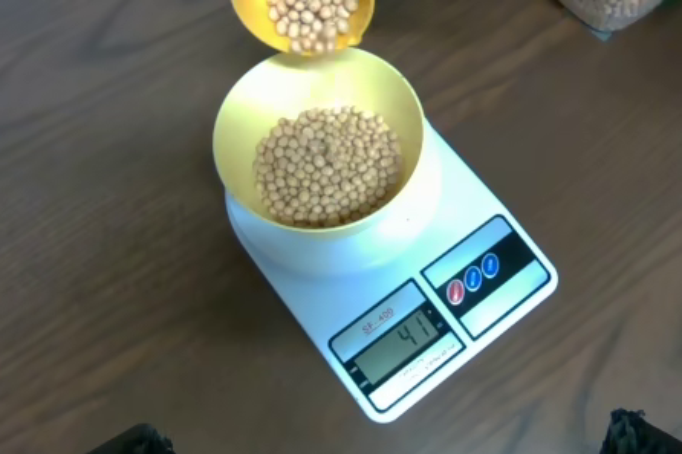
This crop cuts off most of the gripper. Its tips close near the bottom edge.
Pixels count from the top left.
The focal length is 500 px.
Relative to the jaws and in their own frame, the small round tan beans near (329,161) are 36 mm to the left, 0 mm up and 236 mm forward.
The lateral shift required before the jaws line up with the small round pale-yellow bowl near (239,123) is 87 mm to the left.
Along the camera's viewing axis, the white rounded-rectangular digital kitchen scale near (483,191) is 333 mm out.
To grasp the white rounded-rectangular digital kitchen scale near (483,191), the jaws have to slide right.
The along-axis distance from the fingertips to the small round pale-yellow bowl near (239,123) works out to 232 mm.
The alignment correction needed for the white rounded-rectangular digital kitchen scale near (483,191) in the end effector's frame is 65 mm to the right and 24 mm down.
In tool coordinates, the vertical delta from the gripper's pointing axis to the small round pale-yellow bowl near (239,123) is 24 mm up.
